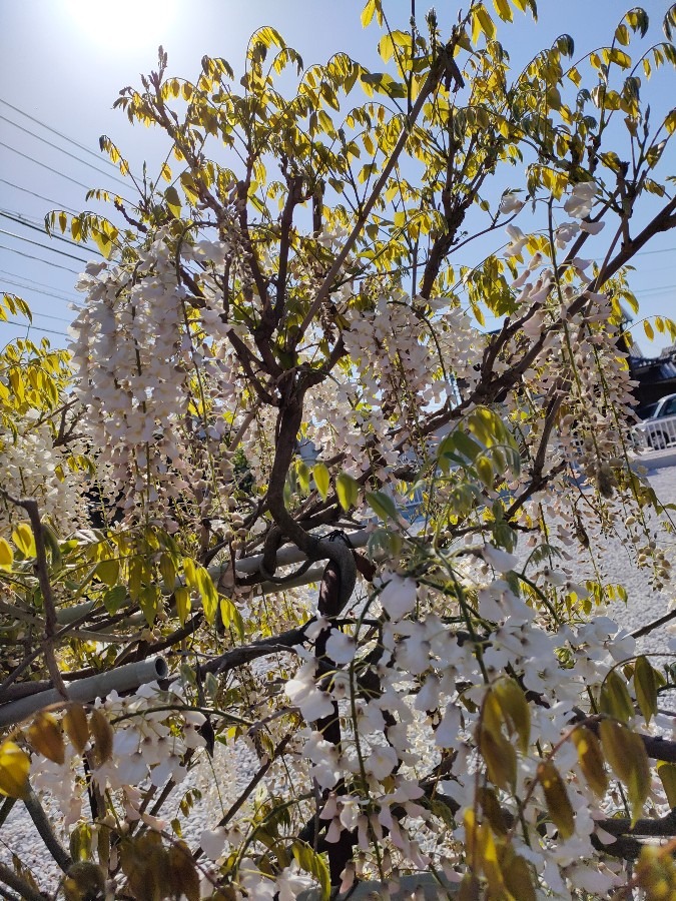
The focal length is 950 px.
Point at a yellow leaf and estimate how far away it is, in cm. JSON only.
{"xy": [557, 799], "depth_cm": 63.4}
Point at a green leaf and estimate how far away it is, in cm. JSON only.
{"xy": [627, 762], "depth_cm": 64.4}
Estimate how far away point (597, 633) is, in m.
0.843
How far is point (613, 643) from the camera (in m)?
0.843
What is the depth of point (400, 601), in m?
0.701
